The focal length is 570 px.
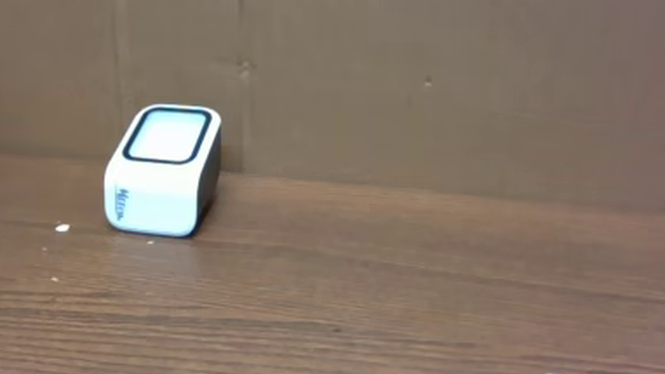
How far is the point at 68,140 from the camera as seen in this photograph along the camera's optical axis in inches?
25.91

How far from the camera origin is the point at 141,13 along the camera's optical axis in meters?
0.593

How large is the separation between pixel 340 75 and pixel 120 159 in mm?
243

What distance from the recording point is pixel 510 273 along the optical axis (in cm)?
49.3

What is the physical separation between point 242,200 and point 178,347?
23.3cm

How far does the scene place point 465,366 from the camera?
0.382m

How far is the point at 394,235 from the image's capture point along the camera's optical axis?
0.539m

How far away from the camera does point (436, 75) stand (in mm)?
594

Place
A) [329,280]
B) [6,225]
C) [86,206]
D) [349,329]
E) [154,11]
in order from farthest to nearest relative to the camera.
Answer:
[154,11] > [86,206] > [6,225] > [329,280] > [349,329]

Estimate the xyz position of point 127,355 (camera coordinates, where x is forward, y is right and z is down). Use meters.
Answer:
(0.357, -0.135, 0.112)

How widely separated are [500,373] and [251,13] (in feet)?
1.351

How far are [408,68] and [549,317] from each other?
278 millimetres

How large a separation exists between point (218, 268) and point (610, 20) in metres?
0.425

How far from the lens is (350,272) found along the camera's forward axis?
475 millimetres

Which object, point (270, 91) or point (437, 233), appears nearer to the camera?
point (437, 233)

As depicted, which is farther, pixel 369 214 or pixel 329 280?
pixel 369 214

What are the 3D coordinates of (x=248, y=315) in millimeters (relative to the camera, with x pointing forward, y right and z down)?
(408, -62, 94)

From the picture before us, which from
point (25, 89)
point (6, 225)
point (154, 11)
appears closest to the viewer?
point (6, 225)

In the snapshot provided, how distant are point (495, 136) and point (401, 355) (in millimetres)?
306

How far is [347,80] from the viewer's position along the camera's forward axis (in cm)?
60.4

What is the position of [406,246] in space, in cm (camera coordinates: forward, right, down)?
(52.3, 6.5, 5.4)

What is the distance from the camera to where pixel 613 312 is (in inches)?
17.79

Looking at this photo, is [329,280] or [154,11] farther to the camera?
[154,11]
